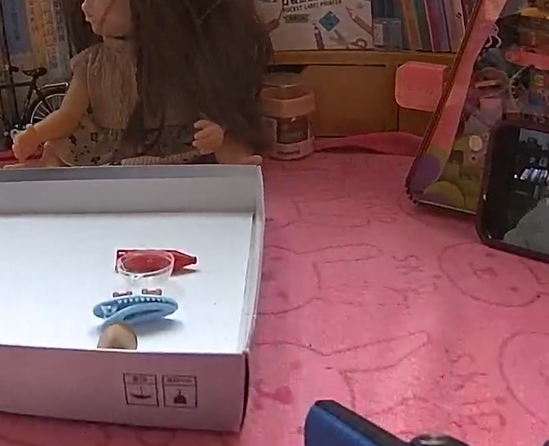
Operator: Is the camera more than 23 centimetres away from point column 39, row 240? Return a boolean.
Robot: true
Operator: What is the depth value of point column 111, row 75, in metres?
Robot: about 0.498 metres
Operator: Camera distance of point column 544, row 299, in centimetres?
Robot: about 31.5 centimetres
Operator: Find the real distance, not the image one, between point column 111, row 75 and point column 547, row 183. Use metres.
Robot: about 0.356 metres
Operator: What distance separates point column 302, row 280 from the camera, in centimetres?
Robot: about 33.6 centimetres
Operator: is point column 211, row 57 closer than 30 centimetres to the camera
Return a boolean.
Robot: false
